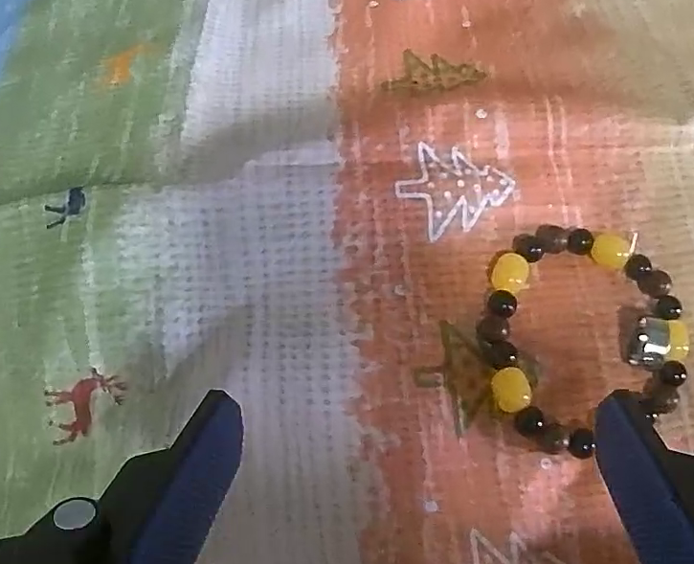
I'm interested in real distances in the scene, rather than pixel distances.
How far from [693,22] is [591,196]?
118mm

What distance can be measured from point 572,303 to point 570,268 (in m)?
0.013

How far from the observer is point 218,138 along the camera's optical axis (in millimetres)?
223

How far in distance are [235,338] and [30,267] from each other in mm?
92

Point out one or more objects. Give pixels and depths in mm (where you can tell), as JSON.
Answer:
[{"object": "bead bracelet", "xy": [584, 338]}, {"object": "striped cloth", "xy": [263, 118], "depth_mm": 227}]

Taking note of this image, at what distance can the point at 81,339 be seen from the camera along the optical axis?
19.7 centimetres

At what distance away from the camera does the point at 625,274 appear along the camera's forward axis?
7.41 inches

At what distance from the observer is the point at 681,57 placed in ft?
0.700

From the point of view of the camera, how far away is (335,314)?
7.58 inches

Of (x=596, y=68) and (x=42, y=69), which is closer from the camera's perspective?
(x=596, y=68)

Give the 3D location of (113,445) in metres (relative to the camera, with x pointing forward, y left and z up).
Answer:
(0.183, 0.080, -0.055)

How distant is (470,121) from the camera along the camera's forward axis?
0.205m

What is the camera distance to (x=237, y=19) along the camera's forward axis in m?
0.251

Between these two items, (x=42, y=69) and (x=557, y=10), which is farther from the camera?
(x=42, y=69)

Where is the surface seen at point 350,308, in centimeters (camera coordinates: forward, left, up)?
(19.3, -0.1, -0.9)

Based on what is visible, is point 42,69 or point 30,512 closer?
point 30,512

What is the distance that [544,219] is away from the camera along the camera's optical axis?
0.199 metres

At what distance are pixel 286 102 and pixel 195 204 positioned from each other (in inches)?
2.44
